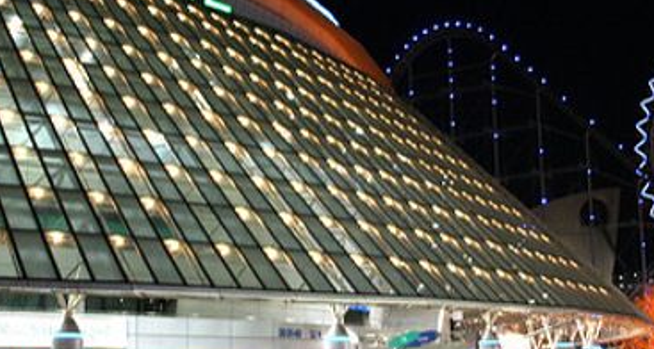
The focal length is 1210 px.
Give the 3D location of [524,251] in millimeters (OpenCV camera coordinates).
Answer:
(7664, 3002, 46786)

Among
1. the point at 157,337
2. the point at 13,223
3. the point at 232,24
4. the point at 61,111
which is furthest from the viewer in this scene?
the point at 232,24

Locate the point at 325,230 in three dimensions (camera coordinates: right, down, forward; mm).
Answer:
(-51, 1708, 36952)

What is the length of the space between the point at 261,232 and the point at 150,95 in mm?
7397

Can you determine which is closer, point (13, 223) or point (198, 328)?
point (13, 223)

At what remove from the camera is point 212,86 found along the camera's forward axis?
1687 inches

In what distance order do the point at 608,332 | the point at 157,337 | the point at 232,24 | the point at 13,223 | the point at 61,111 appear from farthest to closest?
the point at 608,332 > the point at 232,24 > the point at 157,337 > the point at 61,111 > the point at 13,223

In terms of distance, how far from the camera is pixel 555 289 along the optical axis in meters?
44.5

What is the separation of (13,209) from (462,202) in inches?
860

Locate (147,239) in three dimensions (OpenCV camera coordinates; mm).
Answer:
(-4674, 1689, 31676)

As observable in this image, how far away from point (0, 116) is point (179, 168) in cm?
538

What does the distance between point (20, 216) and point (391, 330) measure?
90.0 feet

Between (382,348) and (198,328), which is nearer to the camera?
(198,328)

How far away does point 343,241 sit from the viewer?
36.9 m

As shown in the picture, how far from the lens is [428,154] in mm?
52138

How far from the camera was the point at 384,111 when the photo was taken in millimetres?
54381

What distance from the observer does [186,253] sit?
31840 mm

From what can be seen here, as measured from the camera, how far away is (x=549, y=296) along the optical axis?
4308 cm

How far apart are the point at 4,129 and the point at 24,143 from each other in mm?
764

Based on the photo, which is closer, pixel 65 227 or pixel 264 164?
pixel 65 227

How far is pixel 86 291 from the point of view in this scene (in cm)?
2916

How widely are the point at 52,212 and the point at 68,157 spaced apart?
114 inches

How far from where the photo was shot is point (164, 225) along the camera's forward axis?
32.7m
